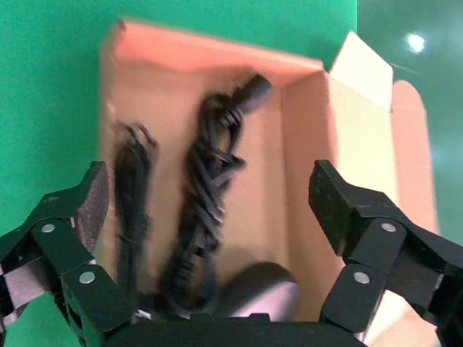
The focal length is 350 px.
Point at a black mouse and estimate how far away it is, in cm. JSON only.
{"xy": [259, 291], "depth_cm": 27.0}
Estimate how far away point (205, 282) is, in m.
0.264
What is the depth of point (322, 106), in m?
0.309
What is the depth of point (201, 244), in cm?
26.5
